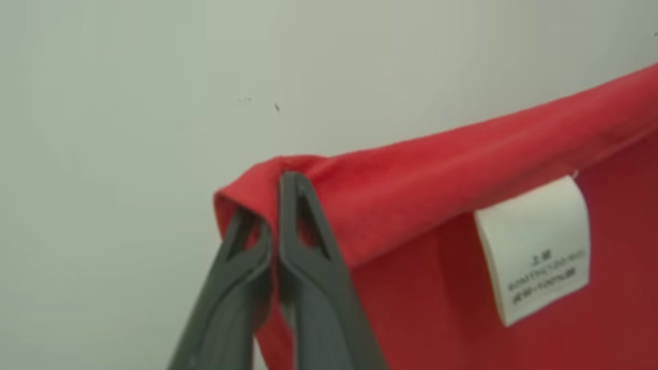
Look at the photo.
Estimate how far from the lens pixel (196, 142) is. In mm, please. Roughly is fine. Number only. 465
Guess how far pixel (15, 122) is from the lens. In mm, please. Roughly is fine. Number only. 388
How far does pixel (59, 252) lie from the point of view of this shot? In mm, please. Roughly is fine. Number only. 424
Pixel (152, 320) is how far from the camera? In mm, please. Roughly is fine. Number only. 478
How far apart are pixel (82, 315) and pixel (152, 320) in real space, point to point? In mm, please. Roughly is fine. Number only. 71
What depth would a depth sensor at the camera report for pixel (0, 316)? In mm, please. Roughly is fine. Number only. 408
Give me the depth of pixel (82, 315). In mm, please. Roughly is fine. Number only. 444
Give me the depth of pixel (226, 4). In mm, please. Roughly is fine. Number only. 449
